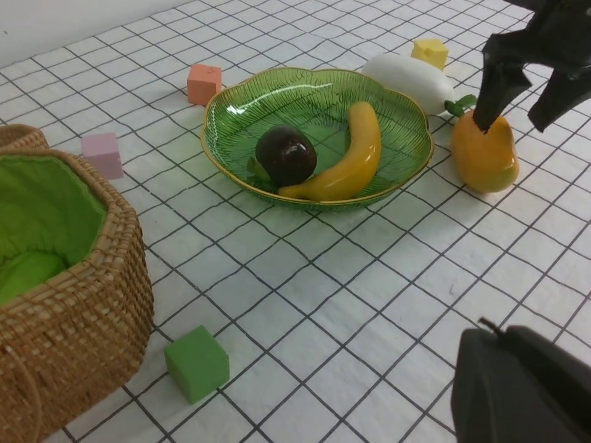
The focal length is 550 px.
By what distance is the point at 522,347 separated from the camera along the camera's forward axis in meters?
0.104

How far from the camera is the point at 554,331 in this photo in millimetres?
483

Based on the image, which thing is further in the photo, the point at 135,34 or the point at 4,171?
the point at 135,34

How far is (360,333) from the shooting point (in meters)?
0.470

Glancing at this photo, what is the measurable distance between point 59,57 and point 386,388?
24.85 inches

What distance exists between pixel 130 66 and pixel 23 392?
535 mm

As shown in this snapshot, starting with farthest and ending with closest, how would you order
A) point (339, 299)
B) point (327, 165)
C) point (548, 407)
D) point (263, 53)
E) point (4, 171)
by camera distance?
point (263, 53)
point (327, 165)
point (339, 299)
point (4, 171)
point (548, 407)

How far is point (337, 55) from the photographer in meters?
0.814

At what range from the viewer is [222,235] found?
0.547 metres

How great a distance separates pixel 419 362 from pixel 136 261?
23.7 cm

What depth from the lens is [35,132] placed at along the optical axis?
1.626 ft

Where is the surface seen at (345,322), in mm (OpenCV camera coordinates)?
(43, 87, 478)

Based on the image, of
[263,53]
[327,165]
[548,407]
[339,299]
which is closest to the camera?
[548,407]

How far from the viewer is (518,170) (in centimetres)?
56.7

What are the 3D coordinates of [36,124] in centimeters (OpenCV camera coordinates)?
(-30.5, -11.4, 65.1)

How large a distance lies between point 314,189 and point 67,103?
35.3 centimetres

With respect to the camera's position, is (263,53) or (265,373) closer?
(265,373)

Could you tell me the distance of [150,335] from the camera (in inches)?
17.82

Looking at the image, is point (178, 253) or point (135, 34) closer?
point (178, 253)

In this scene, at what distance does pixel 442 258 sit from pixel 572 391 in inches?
18.19

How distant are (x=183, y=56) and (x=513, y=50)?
469 millimetres

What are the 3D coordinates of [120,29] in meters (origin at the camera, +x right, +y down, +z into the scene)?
(-0.265, -0.290, 0.841)

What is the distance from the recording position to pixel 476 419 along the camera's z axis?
0.101m
